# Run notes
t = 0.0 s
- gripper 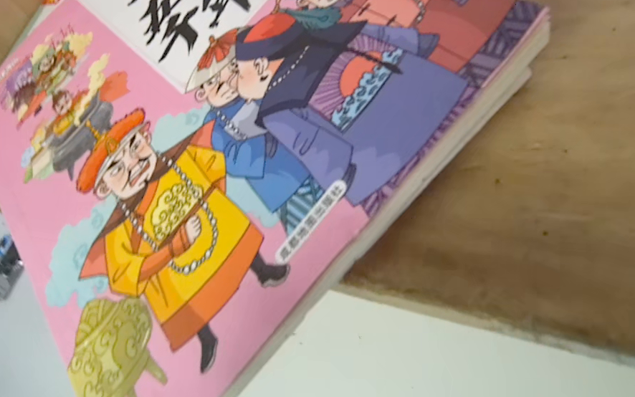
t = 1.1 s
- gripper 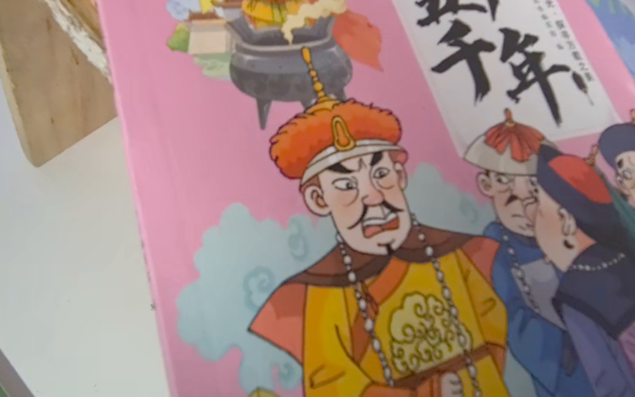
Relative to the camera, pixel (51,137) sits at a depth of 29.9 cm.
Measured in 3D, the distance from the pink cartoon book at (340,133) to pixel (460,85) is 4.4 cm.
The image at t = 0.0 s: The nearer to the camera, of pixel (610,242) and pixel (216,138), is pixel (610,242).
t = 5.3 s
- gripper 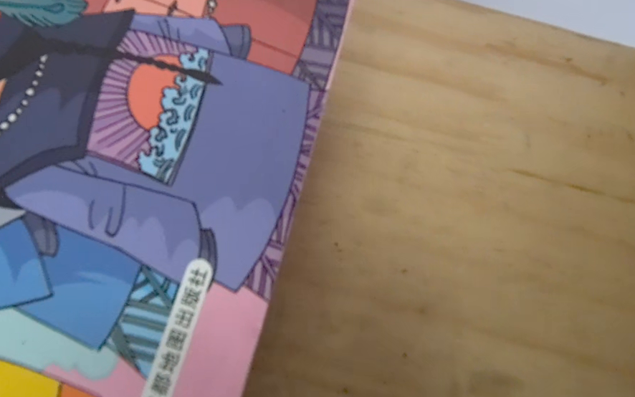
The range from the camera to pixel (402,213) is 12.8 cm.
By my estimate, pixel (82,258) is 8.7 cm from the camera.
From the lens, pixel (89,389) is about 7.9 cm away.
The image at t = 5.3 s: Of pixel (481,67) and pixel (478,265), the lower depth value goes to pixel (478,265).
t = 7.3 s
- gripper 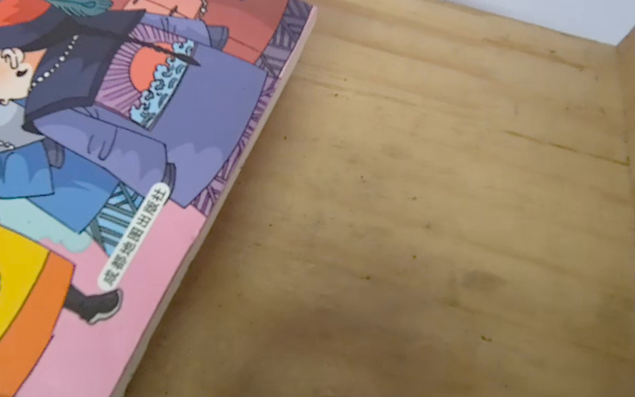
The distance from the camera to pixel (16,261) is 12.0 cm.
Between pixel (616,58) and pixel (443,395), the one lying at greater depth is pixel (616,58).
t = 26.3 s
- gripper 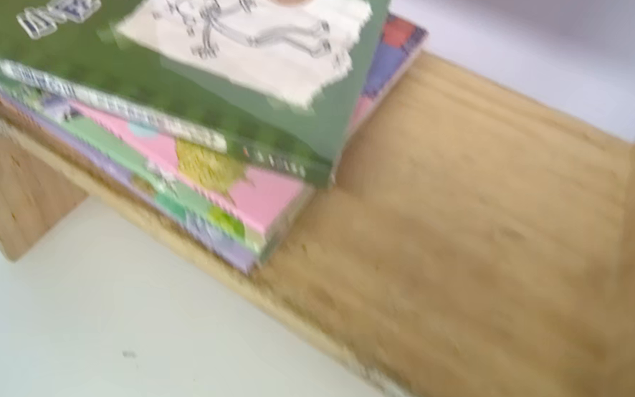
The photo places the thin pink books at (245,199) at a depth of 19.0 cm.
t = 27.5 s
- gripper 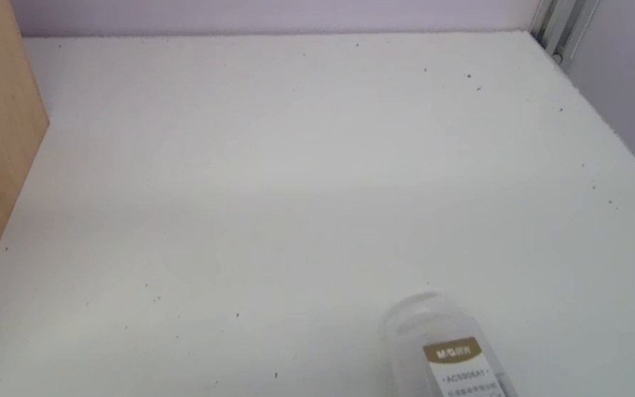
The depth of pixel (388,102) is 34.9 cm.
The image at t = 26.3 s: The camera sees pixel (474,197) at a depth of 25.2 cm.
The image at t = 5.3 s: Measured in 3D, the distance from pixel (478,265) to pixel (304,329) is 4.7 cm.
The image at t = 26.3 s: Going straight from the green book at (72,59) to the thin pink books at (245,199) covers 10.7 cm.
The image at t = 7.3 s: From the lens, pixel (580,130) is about 17.8 cm away.
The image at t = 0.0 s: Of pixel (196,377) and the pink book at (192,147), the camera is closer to pixel (196,377).
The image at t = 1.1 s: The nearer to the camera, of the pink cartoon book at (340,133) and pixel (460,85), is the pink cartoon book at (340,133).
